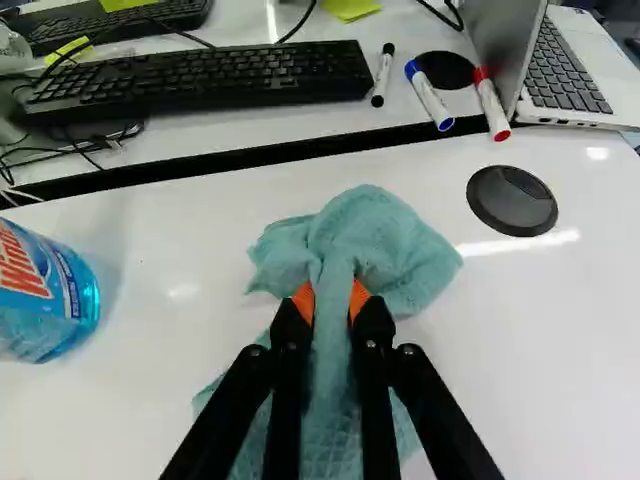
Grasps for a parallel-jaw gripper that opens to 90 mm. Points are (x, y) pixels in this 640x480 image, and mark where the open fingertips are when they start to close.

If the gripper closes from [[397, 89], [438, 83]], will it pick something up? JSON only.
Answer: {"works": true}

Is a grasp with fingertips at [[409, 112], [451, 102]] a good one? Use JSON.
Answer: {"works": false, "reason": "blocked"}

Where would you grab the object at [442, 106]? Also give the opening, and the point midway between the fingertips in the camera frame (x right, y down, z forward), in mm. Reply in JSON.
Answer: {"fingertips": [[397, 91], [442, 88]], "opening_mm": 60, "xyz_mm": [118, -206, 308]}

